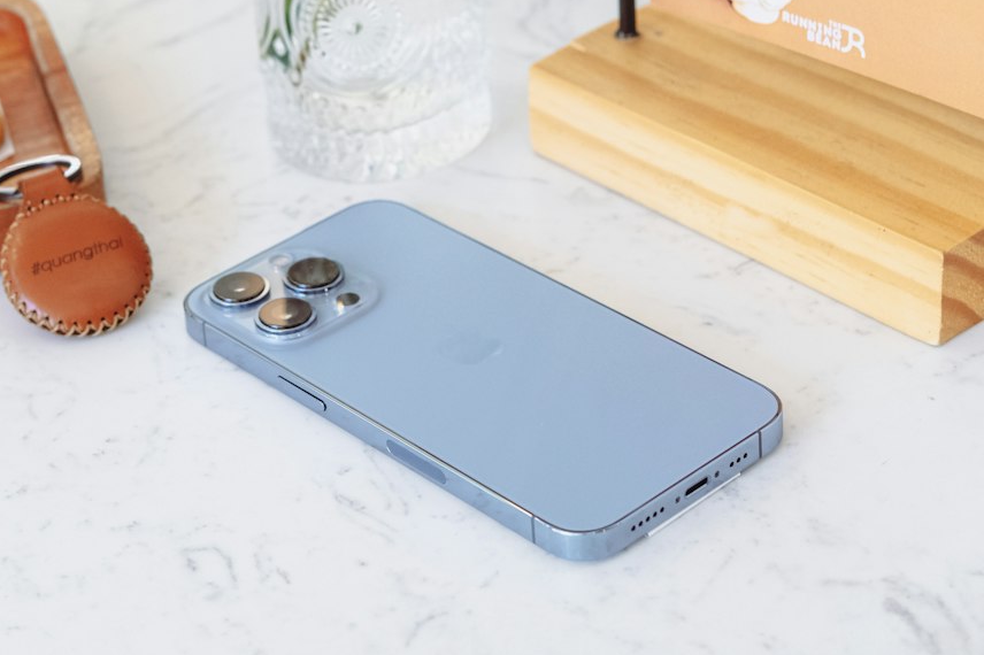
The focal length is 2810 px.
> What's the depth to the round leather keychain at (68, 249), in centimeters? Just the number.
73.0
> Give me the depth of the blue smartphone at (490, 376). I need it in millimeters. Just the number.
688
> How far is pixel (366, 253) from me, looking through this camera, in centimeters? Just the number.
73.7
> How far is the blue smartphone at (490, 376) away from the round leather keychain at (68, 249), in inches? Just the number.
4.7
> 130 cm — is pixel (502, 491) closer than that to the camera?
Yes
